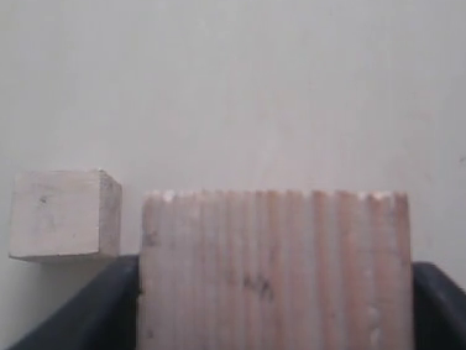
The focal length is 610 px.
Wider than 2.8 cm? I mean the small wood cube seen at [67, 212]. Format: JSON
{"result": true}
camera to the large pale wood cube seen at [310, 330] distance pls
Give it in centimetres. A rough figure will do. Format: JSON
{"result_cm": 9}
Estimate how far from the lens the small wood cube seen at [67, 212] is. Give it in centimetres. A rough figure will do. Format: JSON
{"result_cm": 28}
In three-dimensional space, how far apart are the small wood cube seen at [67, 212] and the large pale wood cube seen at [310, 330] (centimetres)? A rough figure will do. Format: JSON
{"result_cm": 21}
